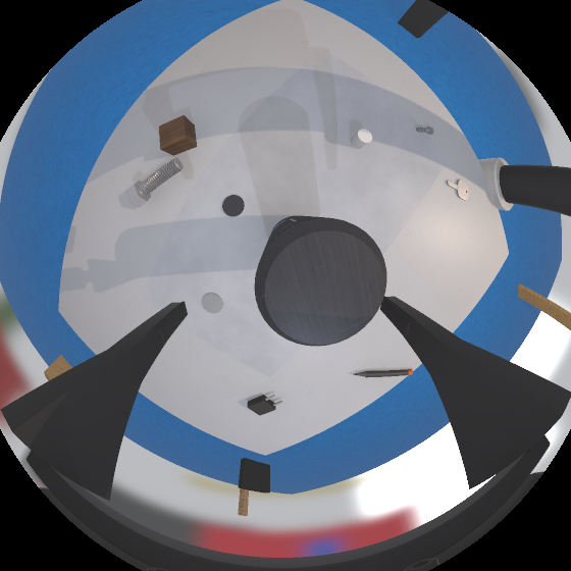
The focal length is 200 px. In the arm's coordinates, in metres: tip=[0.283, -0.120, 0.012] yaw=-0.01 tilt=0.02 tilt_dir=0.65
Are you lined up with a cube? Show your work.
Cube: at (177, 136)
Going straight down, the gripper lands at: (281, 260)
Gap right in the picture ≈ -0.092 m
Gap up in the picture ≈ 0.131 m
Picture right, in the arm's axes = (cos(yaw), sin(yaw)) = (cos(-0.01), sin(-0.01)) = (1.000, -0.010)
Picture up, in the arm's axes = (-sin(yaw), cos(yaw)) = (0.010, 1.000)
Move = gap right × picture right + gap up × picture up = -0.092 × (1.000, -0.010) + 0.131 × (0.010, 1.000) = (-0.091, 0.132) m
Target = tip + move = (0.283, -0.120) + (-0.091, 0.132) = (0.192, 0.012) m
Length of the move = √((-0.091)² + 0.132²) = 0.160 m
Lined up (within 0.02 m)? 0.160 ≥ 0.02, so no
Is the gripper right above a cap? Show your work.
Cap: at (361, 139)
Going straight down, the gripper lands at: (281, 260)
Gap right in the picture ≈ 0.077 m
Gap up in the picture ≈ 0.122 m
Picture right, in the arm's axes = (cos(yaw), sin(yaw)) = (cos(-0.01), sin(-0.01)) = (1.000, -0.010)
Picture up, in the arm's axes = (-sin(yaw), cos(yaw)) = (0.010, 1.000)
Move = gap right × picture right + gap up × picture up = 0.077 × (1.000, -0.010) + 0.122 × (0.010, 1.000) = (0.078, 0.121) m
Target = tip + move = (0.283, -0.120) + (0.078, 0.121) = (0.361, 0.001) m
Length of the move = √(0.078² + 0.121²) = 0.144 m
Lined up (within 0.02 m)? 0.144 ≥ 0.02, so no
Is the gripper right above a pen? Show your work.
Pen: at (385, 373)
Going straight down, the gripper lands at: (281, 260)
Gap right in the picture ≈ 0.155 m
Gap up in the picture ≈ -0.176 m
Picture right, in the arm's axes = (cos(yaw), sin(yaw)) = (cos(-0.01), sin(-0.01)) = (1.000, -0.010)
Picture up, in the arm's axes = (-sin(yaw), cos(yaw)) = (0.010, 1.000)
Move = gap right × picture right + gap up × picture up = 0.155 × (1.000, -0.010) + (-0.176) × (0.010, 1.000) = (0.153, -0.178) m
Target = tip + move = (0.283, -0.120) + (0.153, -0.178) = (0.436, -0.298) m
Length of the move = √(0.153² + (-0.178)²) = 0.235 m
Lined up (within 0.02 m)? 0.235 ≥ 0.02, so no
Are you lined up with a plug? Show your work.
Plug: at (262, 405)
Going straight down, the gripper lands at: (281, 260)
Gap right in the picture ≈ -0.037 m
Gap up in the picture ≈ -0.216 m
Picture right, in the arm's axes = (cos(yaw), sin(yaw)) = (cos(-0.01), sin(-0.01)) = (1.000, -0.010)
Picture up, in the arm's axes = (-sin(yaw), cos(yaw)) = (0.010, 1.000)
Move = gap right × picture right + gap up × picture up = -0.037 × (1.000, -0.010) + (-0.216) × (0.010, 1.000) = (-0.039, -0.216) m
Target = tip + move = (0.283, -0.120) + (-0.039, -0.216) = (0.244, -0.336) m
Length of the move = √((-0.039)² + (-0.216)²) = 0.219 m
Lined up (within 0.02 m)? 0.219 ≥ 0.02, so no
